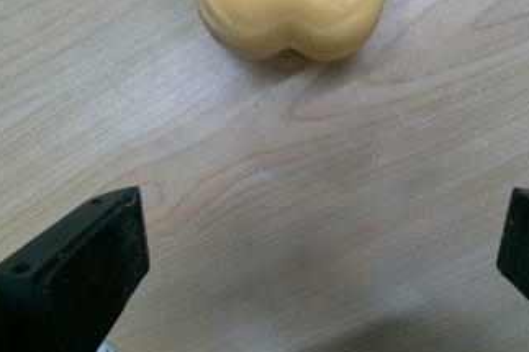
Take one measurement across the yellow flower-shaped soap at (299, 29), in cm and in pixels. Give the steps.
Actual size ≈ 4.4 cm
Endpoints: (208, 29), (374, 29)
Size in pixels = 374 - 208 = 166 px
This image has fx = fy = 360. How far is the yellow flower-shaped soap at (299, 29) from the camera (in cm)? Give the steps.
Depth = focal length × actual size / size in pixels = 360 × 4.4 / 166 = 9.5 cm
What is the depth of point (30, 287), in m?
0.054
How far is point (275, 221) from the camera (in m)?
0.129
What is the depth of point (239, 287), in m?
0.133
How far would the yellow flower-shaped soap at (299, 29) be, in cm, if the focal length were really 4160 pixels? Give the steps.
Depth = focal length × actual size / size in pixels = 4160 × 4.4 / 166 = 110.3 cm
